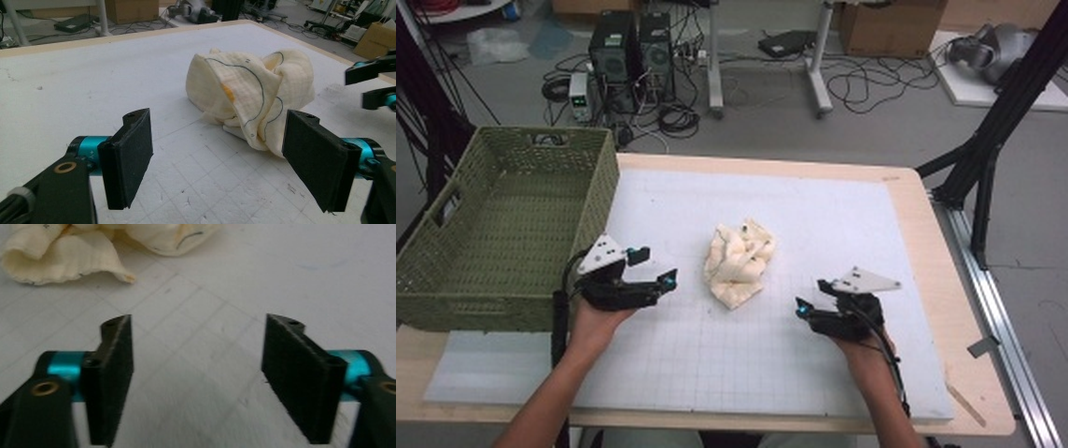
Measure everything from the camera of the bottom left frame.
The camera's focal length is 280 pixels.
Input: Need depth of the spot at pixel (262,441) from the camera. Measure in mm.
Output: Approximately 124 mm.
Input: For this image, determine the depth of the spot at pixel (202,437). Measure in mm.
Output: Approximately 122 mm.
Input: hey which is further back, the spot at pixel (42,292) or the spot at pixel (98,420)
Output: The spot at pixel (42,292).
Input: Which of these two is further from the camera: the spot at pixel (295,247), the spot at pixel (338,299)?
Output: The spot at pixel (295,247).
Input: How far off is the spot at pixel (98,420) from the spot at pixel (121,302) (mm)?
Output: Approximately 104 mm.
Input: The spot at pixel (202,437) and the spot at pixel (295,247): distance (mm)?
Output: Approximately 154 mm.
